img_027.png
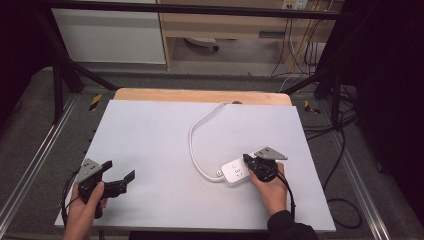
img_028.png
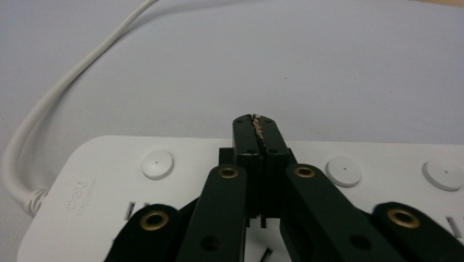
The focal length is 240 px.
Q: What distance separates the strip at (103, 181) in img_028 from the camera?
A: The strip at (103, 181) in img_028 sits about 10.6 cm away.
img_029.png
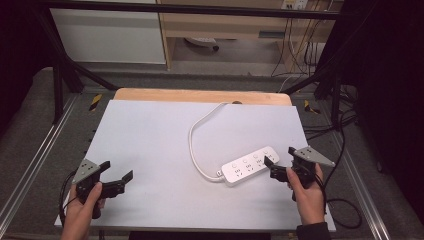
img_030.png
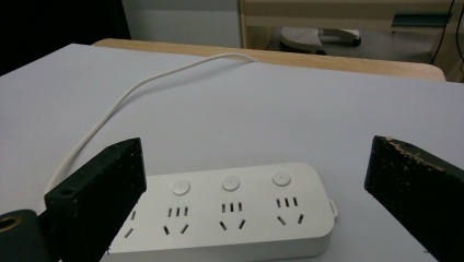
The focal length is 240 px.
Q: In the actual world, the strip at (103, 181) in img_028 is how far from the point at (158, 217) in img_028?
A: It comes to 6.0 cm.
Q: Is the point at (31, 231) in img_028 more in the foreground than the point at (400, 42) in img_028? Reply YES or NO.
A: YES
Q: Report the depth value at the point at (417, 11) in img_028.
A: I'd say 26.0 cm.
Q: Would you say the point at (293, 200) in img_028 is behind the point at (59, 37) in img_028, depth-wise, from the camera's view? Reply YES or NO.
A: NO
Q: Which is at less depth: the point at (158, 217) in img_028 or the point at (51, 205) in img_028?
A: Pretty sure it's the point at (158, 217) in img_028.
